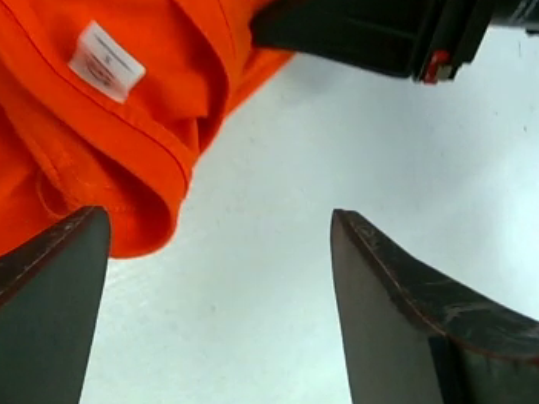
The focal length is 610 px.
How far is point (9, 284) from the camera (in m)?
0.094
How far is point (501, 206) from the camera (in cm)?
49.8
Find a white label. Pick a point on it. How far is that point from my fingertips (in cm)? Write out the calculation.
Where the fingertips would meet: pixel (217, 222), depth ≈ 14.9 cm
White label: pixel (105, 60), depth ≈ 22.2 cm
Forward = object depth - fingertip depth = 22.2 - 14.9 = 7.3 cm
Right of the fingertips ≈ -4.4 cm
Down from the fingertips ≈ -5.1 cm
Total distance = √(forward² + right² + down²) = √(7.3² + (-4.4)² + (-5.1)²) = 9.9 cm
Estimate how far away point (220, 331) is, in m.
0.318
